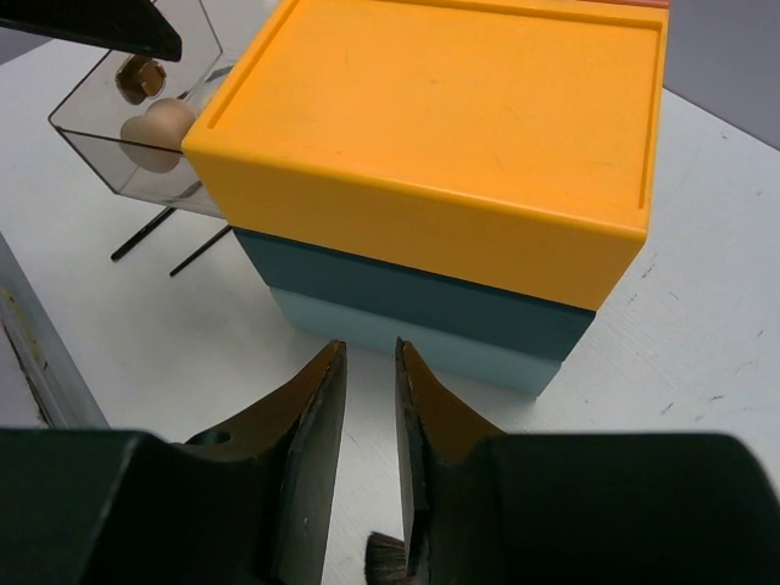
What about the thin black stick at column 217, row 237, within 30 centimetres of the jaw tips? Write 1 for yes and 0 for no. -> 0
